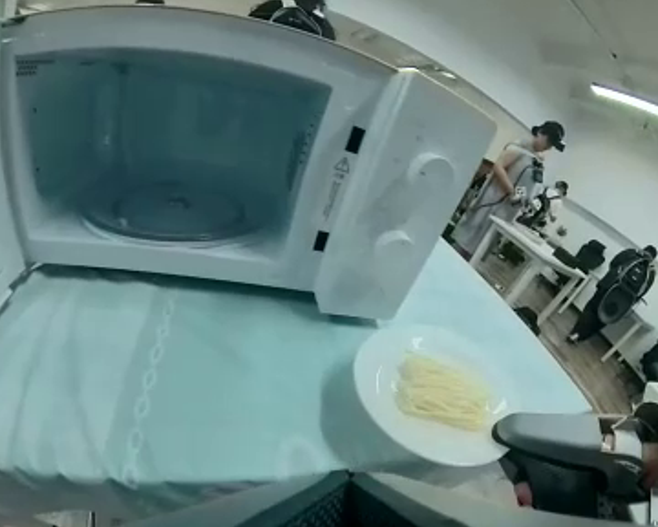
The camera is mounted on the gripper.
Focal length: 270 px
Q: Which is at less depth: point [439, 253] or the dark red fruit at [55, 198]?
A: No dark red fruit visible.
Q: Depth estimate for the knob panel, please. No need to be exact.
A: About 24 cm.
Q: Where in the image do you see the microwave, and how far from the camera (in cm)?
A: [178, 152], 42 cm
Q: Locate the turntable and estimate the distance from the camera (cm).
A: [159, 215], 32 cm
